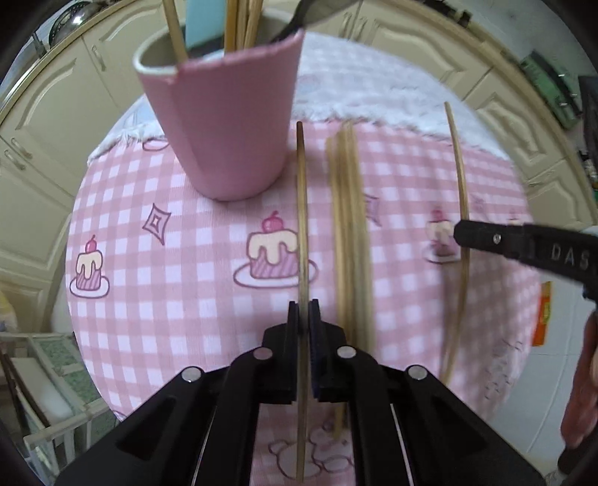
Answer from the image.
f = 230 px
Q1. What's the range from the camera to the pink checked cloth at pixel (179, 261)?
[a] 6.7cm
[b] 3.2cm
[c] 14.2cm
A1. [c] 14.2cm

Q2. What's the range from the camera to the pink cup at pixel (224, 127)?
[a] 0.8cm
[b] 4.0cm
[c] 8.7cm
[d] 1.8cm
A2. [c] 8.7cm

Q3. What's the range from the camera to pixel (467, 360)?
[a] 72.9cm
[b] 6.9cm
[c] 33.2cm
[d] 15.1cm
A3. [d] 15.1cm

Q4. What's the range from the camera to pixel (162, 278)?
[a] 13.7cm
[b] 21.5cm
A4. [a] 13.7cm

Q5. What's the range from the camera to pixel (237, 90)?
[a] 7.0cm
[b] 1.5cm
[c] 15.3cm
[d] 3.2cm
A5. [a] 7.0cm

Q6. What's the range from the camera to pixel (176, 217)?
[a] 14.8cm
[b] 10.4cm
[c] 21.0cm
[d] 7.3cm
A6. [a] 14.8cm

